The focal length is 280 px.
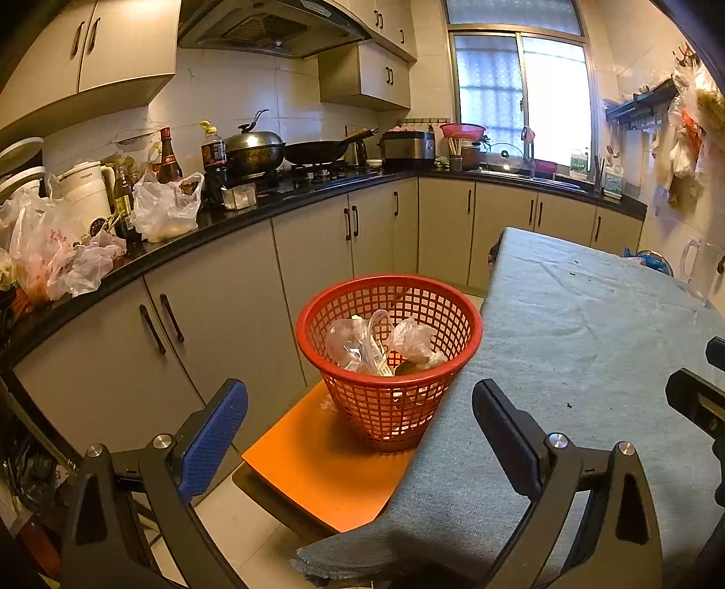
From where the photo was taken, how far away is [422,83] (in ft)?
5.321

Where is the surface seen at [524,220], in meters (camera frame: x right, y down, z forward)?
(0.914, -0.448, 1.311)

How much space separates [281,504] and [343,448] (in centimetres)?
13.4

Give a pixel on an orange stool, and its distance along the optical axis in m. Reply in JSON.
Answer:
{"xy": [317, 471], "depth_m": 0.314}

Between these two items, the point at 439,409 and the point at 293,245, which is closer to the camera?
the point at 439,409

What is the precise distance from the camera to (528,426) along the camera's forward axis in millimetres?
72

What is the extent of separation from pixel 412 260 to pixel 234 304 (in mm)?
1279

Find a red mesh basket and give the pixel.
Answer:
[390, 363]

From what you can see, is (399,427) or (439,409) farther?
(399,427)

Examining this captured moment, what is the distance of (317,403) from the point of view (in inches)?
16.38

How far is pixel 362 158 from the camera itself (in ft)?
5.299

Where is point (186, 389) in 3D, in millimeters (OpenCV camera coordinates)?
(-441, 225, 584)

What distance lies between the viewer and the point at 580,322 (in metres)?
0.274

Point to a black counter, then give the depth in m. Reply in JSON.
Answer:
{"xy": [272, 204], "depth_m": 0.703}

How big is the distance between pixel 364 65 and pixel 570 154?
1.529 m

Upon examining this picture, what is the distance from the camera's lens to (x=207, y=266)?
58.4cm

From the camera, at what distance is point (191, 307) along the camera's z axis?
1.860 ft

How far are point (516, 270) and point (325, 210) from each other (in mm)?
682

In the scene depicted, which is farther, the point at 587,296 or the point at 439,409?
the point at 587,296

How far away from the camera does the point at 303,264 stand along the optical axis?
88.5 cm
